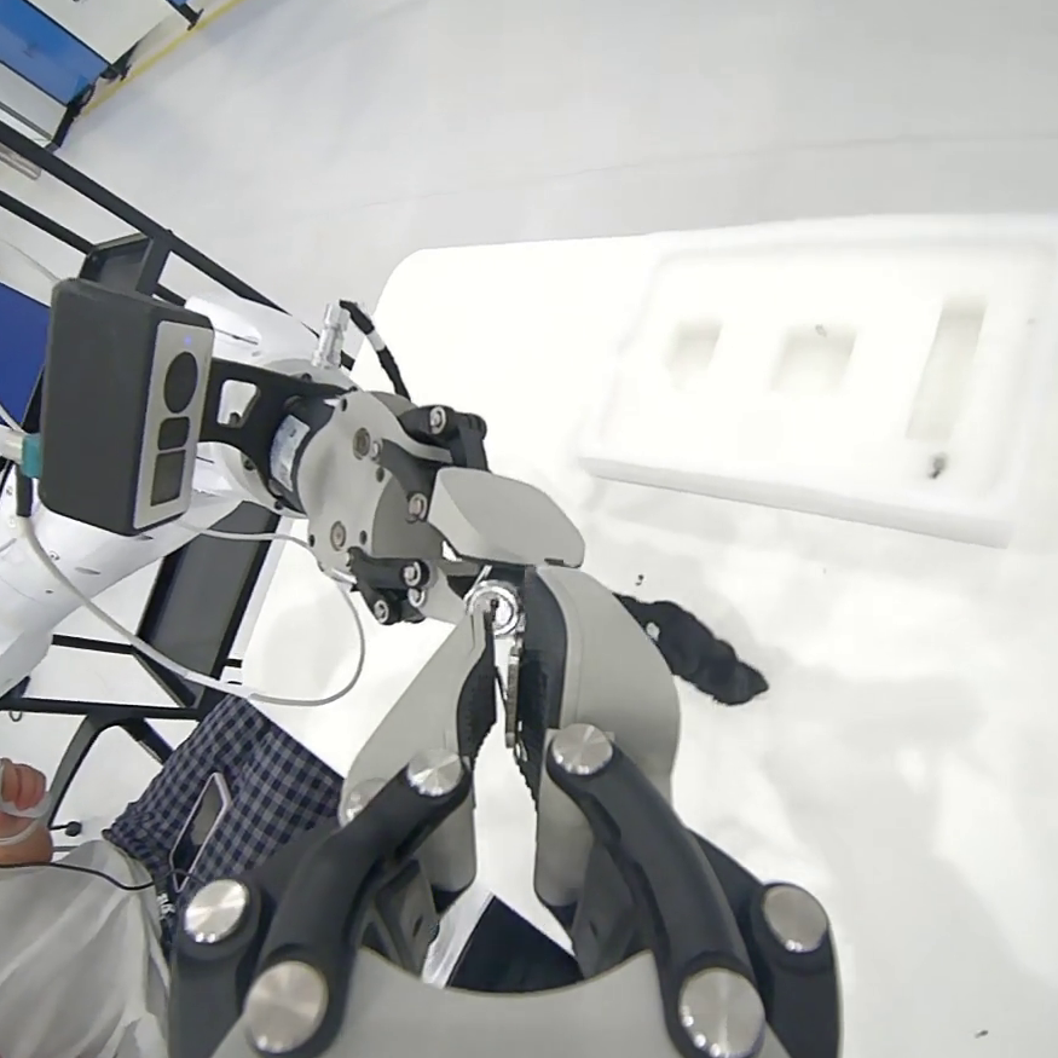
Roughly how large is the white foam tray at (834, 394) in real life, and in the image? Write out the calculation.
Physical span ≈ 27.8 cm
Edge pixels: (642, 317), (1029, 385)
Apparent span = sqrt((1029 - 642)^2 + (385 - 317)^2) = 393 px
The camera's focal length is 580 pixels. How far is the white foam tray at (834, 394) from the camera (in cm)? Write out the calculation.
Distance = focal length * physical span / apparent span = 580 * 27.8 / 393 = 41.0 cm
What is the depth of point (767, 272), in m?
0.423
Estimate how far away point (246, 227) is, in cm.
217.7
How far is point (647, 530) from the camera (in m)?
0.478
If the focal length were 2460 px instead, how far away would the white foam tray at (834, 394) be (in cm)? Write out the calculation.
Distance = focal length * physical span / apparent span = 2460 * 27.8 / 393 = 174.0 cm
